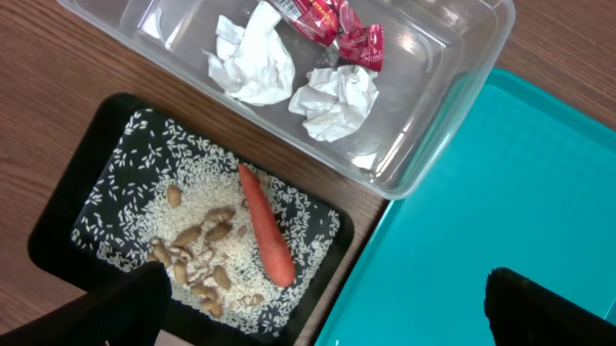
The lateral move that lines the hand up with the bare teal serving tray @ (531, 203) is 225 millimetres right.
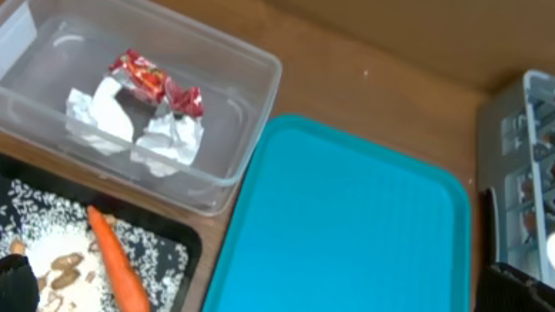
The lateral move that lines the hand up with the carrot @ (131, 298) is 125 millimetres left.
